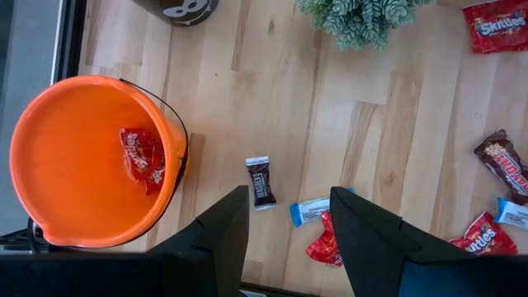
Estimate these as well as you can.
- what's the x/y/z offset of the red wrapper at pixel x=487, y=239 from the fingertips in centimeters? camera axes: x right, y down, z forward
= 27.9, 9.7, 23.7
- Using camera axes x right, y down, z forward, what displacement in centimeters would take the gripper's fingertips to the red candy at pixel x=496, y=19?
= 28.8, -19.0, 23.3
